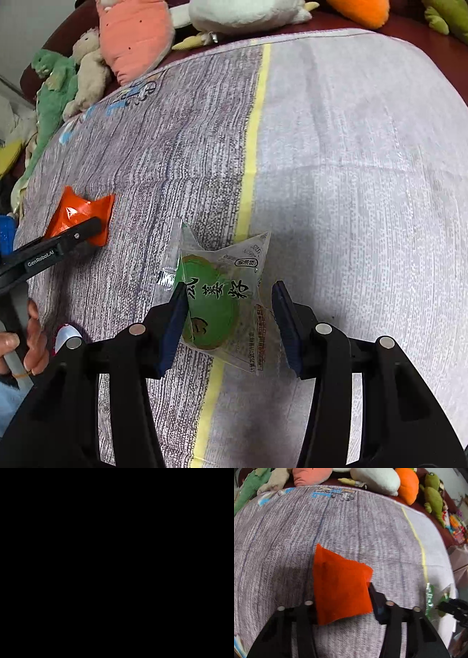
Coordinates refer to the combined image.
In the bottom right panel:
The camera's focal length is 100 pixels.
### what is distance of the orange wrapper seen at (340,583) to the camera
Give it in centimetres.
Roughly 9.0 centimetres.

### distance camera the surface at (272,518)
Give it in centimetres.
Close to 15.2 centimetres.

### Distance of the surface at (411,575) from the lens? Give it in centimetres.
It's 16.2 centimetres away.

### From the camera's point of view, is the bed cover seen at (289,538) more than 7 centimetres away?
Yes

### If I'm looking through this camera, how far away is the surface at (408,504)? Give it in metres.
Close to 0.522 metres.

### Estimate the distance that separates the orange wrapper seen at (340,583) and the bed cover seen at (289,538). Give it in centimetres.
It comes to 13.1 centimetres.

